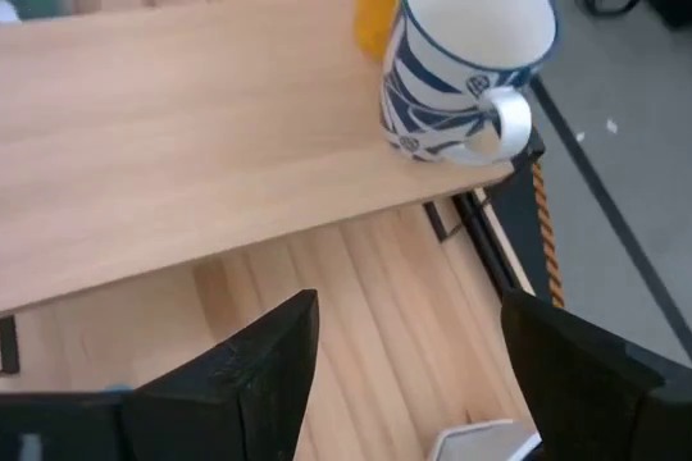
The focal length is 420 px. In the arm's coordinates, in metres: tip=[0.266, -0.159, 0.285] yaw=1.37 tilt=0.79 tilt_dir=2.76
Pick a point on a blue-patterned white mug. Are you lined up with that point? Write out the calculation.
Blue-patterned white mug: pixel (463, 71)
Where the gripper would land, going straight down: (328, 383)
Offset right in the image ≈ 0.039 m
Offset up in the image ≈ 0.127 m
Image right, in the arm's axes = (cos(yaw), sin(yaw)) = (cos(1.37), sin(1.37)) = (0.199, 0.980)
Image up, in the arm's axes = (-sin(yaw), cos(yaw)) = (-0.980, 0.199)
Move = offset right × image right + offset up × image up = 0.039 × (0.199, 0.980) + 0.127 × (-0.980, 0.199) = (-0.117, 0.063) m
Goal = tip + move = (0.266, -0.159) + (-0.117, 0.063) = (0.149, -0.096) m
Length of the move = √((-0.117)² + 0.063²) = 0.133 m
Lined up (within 0.02 m)? 0.133 ≥ 0.02, so no
